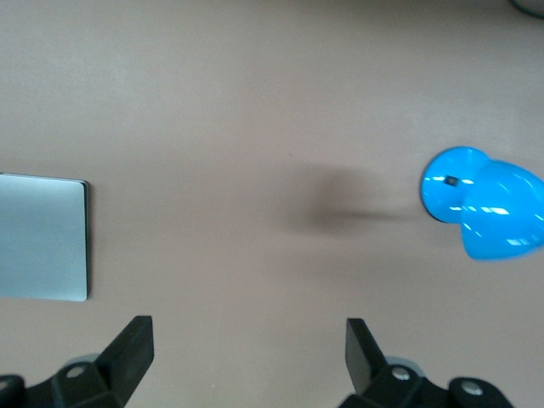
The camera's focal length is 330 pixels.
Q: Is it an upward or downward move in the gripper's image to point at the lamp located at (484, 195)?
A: Up.
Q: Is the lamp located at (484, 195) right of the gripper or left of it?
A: Right.
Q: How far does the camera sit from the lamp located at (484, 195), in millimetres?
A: 346 millimeters.
